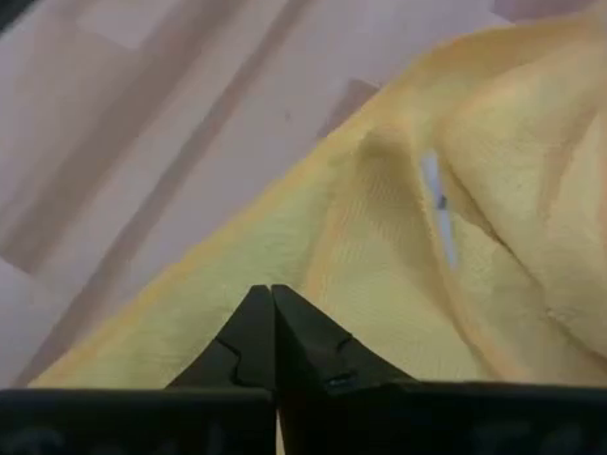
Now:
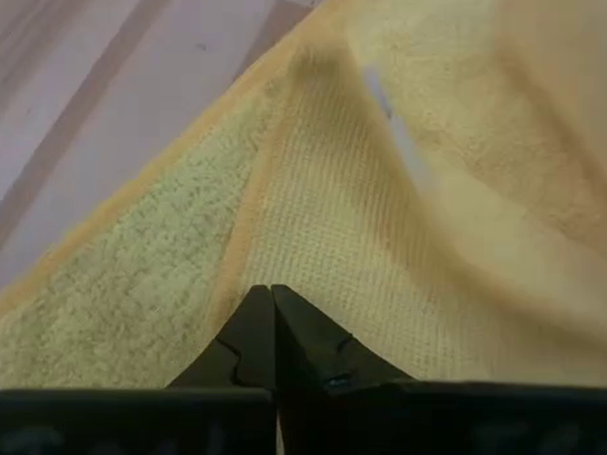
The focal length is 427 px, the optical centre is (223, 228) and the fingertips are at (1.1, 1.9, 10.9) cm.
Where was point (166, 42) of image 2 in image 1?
[258, 110]
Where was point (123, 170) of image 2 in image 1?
[219, 218]
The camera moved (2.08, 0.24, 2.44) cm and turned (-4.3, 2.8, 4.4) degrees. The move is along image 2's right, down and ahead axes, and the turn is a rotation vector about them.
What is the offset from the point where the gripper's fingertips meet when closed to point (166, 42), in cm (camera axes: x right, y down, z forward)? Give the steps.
Same point in image 1: (258, 110)
Lens distortion: small
Without the rotation = (258, 110) rotated by (4.3, -2.8, -4.4) degrees = (227, 73)
Parallax in x = 227 - 166 = 61 px
Pixels from centre = 227 - 223 = 4 px
Depth = (focal length × move right - pixels from centre × move ahead) / parallax = (427 × 2.08 - 4 × 2.44) / 61 = (888.16 - 9.76) / 61 = 878.4 / 61 = 14.4 cm
Right of the camera = (x - centre x) × depth / focal length = (166 - 223) × 14.4 / 427 = -1.9 cm
Down from the camera = (y - centre y) × depth / focal length = (42 - 228) × 14.4 / 427 = -6.3 cm
Offset = (right, down, depth) - fingertips = (-1.9, -6.3, 14.4) - (1.1, 1.9, 10.9) = (-3.0, -8.2, 3.5) cm
Between the fingers? no
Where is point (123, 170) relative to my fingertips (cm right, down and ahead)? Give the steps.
Same point in image 1: (219, 218)
Lens distortion: small
Without the rotation = (219, 218) rotated by (4.3, -2.8, -4.4) degrees = (196, 187)
Parallax in x = 196 - 123 = 73 px
Pixels from centre = 196 - 223 = -27 px
Depth = (focal length × move right - pixels from centre × move ahead) / parallax = (427 × 2.08 - (-27) × 2.44) / 73 = (888.16 - (-65.88)) / 73 = 954.04 / 73 = 13.1 cm
Right of the camera = (x - centre x) × depth / focal length = (123 - 223) × 13.1 / 427 = -3.1 cm
Down from the camera = (y - centre y) × depth / focal length = (170 - 228) × 13.1 / 427 = -1.8 cm
Offset = (right, down, depth) - fingertips = (-3.1, -1.8, 13.1) - (1.1, 1.9, 10.9) = (-4.2, -3.7, 2.2) cm
Between the fingers? no
